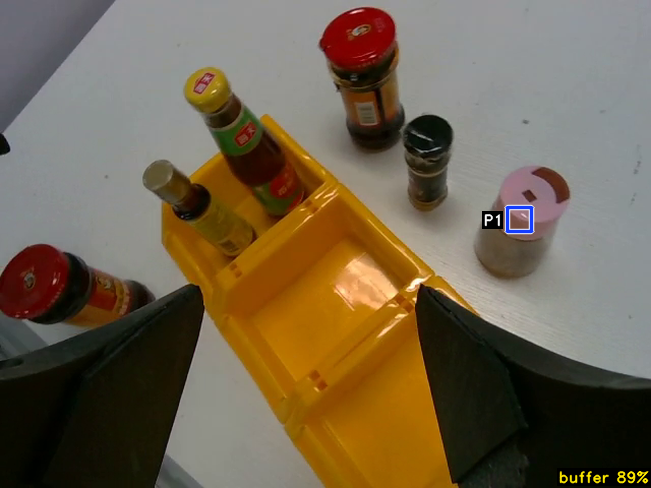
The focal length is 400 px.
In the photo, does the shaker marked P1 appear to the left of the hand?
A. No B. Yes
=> A
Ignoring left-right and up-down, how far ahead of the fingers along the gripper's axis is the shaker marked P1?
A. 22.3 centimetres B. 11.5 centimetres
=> B
